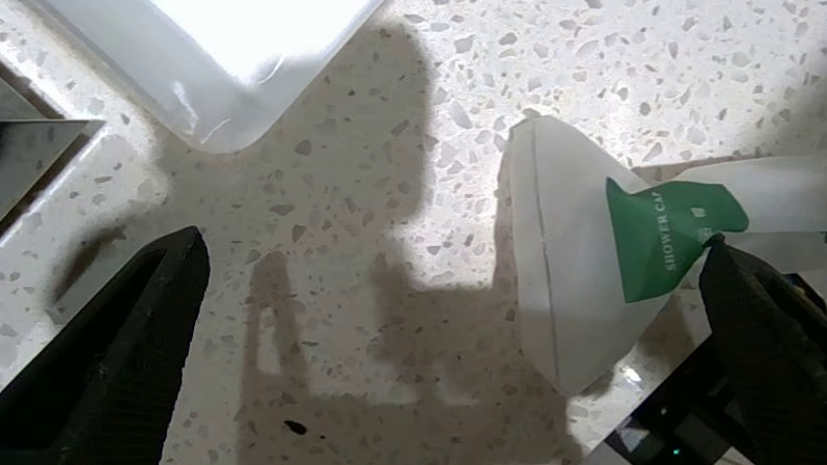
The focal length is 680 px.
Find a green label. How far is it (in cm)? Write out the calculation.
Position in the image: (669, 216)
Edges: (614, 241), (747, 219)
Size in the image = sqrt((747 - 614)**2 + (241 - 219)**2) = 135 px
Real size ~ 2.7 cm
Distance = focal length * real size / size in the image = 680 * 2.7 / 135 = 13.6 cm
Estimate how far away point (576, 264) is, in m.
0.15
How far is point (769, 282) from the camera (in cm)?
11.6
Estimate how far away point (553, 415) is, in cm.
19.6
